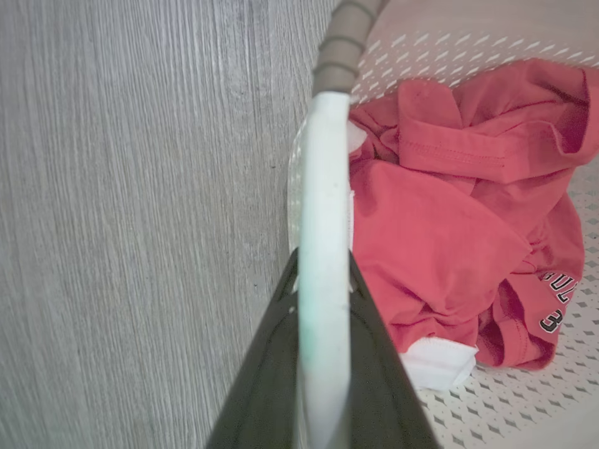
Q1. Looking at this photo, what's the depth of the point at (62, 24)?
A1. 0.202 metres

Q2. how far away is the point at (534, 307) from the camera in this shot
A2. 0.208 metres

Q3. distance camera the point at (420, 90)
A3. 0.167 metres

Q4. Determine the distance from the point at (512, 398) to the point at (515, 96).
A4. 0.189 metres

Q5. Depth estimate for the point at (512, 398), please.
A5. 0.182 metres

